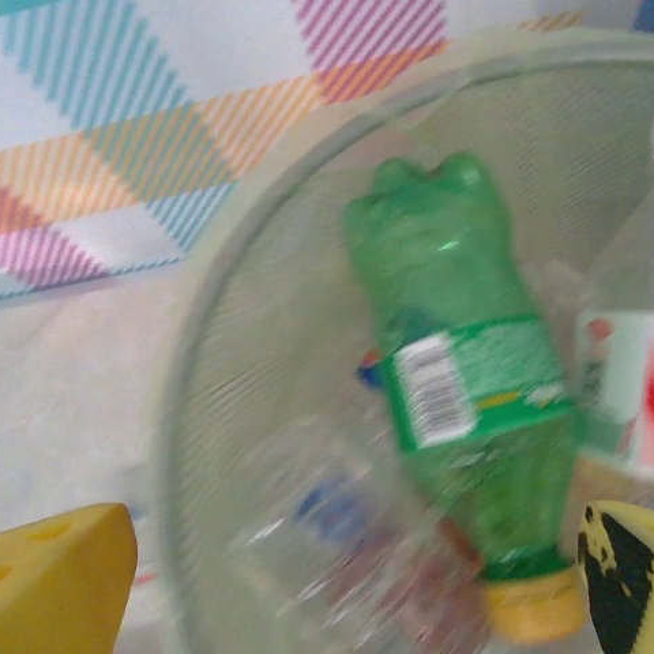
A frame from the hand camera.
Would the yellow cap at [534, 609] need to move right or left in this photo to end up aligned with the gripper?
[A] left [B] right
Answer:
[A] left
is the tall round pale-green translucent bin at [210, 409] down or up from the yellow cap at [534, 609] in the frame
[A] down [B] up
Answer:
[B] up
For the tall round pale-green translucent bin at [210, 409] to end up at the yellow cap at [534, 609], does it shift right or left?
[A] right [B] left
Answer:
[A] right
